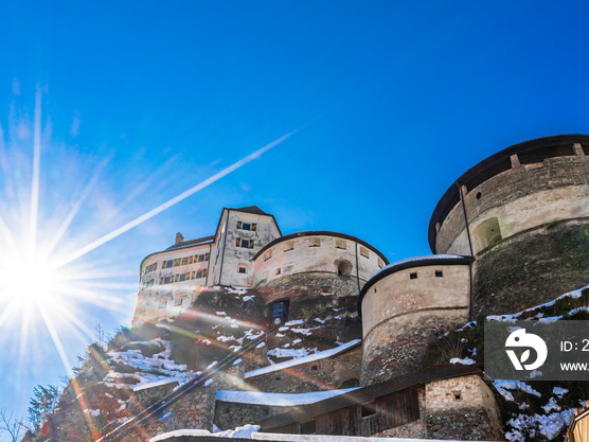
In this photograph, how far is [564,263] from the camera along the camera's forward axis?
20.6 m

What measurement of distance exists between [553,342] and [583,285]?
4.29m

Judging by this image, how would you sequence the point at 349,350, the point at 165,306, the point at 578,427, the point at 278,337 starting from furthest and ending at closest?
the point at 165,306 > the point at 278,337 > the point at 349,350 > the point at 578,427

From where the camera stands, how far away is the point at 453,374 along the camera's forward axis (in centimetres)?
1506

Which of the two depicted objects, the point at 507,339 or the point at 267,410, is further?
the point at 267,410

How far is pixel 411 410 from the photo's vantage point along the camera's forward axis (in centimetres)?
1542

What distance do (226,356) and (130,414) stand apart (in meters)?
5.99

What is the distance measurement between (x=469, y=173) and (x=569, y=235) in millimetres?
6716

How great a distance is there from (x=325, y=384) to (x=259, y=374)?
3.06 m

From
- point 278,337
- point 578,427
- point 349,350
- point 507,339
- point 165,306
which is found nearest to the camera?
point 578,427

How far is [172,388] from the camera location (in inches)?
906

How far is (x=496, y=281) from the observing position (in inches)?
857

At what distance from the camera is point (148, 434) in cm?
1958

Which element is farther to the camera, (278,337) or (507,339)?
(278,337)

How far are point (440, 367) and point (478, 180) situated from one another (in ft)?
43.4

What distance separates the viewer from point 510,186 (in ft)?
82.0

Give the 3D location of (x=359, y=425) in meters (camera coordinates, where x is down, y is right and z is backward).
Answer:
(6.22, 1.99, -16.23)

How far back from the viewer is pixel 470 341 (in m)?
18.6

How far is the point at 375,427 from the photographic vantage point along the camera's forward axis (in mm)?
15849

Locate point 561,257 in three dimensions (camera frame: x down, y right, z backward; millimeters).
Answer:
(1437, 10648, -20901)

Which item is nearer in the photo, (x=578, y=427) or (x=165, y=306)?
(x=578, y=427)

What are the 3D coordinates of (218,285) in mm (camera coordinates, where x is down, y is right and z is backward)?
(4661, -5439, -38855)

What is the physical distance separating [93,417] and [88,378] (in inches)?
170
